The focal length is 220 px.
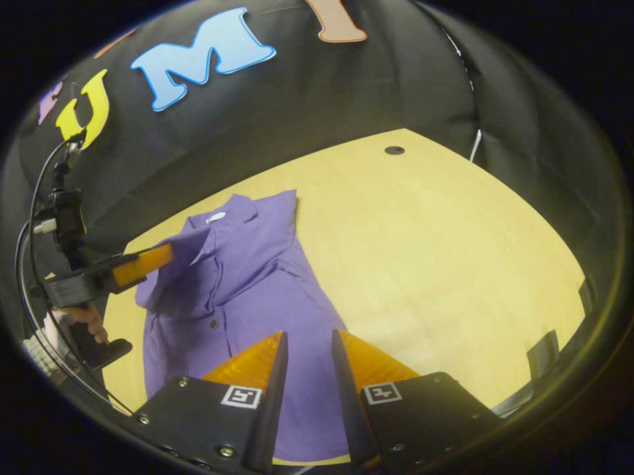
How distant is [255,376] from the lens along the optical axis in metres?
0.082

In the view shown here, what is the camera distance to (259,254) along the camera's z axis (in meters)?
0.340

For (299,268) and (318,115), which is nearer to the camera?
(299,268)

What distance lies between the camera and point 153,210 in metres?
0.594

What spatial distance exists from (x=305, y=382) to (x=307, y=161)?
0.607 metres

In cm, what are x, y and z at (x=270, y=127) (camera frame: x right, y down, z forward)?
(-12.7, -35.4, 51.4)

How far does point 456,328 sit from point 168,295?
501 mm

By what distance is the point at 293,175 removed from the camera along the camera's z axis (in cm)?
55.2

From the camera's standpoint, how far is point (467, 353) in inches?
6.31

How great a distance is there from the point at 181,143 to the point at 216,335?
569mm

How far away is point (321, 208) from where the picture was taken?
417 mm

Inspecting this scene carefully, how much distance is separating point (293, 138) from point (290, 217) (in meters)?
0.342

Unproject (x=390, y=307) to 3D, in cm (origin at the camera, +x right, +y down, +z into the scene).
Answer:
(9.2, 9.7, 23.8)

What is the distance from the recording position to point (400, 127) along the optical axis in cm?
60.1

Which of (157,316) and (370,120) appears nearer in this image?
(157,316)

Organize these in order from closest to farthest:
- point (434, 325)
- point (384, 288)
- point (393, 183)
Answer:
1. point (434, 325)
2. point (384, 288)
3. point (393, 183)

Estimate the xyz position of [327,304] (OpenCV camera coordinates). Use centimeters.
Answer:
(1.4, 9.5, 25.3)

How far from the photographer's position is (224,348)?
23.7cm

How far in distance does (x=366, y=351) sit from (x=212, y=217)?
512 mm

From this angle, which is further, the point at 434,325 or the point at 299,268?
the point at 299,268

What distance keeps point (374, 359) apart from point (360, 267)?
0.662ft

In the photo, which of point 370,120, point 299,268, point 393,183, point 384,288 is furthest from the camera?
point 370,120

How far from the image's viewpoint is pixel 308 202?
0.446 meters
